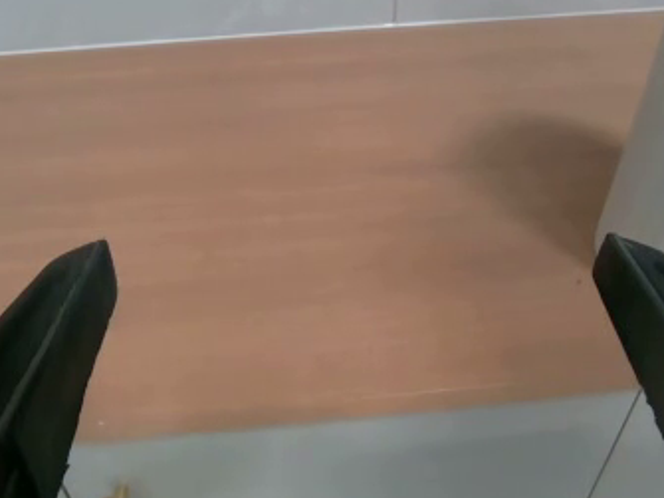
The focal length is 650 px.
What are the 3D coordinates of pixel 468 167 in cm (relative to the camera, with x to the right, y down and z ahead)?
(12.3, -7.3, 59.0)

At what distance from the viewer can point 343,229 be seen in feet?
1.697

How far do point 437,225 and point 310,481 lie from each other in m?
0.224

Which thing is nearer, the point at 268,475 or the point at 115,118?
the point at 268,475

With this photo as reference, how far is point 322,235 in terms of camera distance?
51.0cm

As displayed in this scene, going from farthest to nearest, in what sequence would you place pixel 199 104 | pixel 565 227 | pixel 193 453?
pixel 199 104
pixel 565 227
pixel 193 453

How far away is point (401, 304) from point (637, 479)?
0.265 m

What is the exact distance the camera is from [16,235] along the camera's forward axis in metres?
0.508

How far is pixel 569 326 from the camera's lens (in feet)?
1.426

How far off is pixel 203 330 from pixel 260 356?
4.6 cm

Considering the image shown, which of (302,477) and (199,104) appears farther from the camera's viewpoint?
(199,104)

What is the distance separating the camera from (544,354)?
414mm

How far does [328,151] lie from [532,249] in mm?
214

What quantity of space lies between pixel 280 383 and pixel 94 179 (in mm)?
293

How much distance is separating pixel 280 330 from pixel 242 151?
0.238 metres

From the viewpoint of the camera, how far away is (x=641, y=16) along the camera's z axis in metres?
0.875

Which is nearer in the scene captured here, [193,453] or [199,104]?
[193,453]

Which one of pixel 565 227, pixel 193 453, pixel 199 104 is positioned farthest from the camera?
pixel 199 104

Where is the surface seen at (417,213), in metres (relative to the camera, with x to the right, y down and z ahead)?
(0.069, -0.029, 0.535)

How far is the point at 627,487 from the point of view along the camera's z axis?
532 mm

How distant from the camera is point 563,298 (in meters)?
0.456

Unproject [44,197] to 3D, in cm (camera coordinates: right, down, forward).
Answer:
(-25.0, -4.5, 55.0)

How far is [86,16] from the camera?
78.7 centimetres
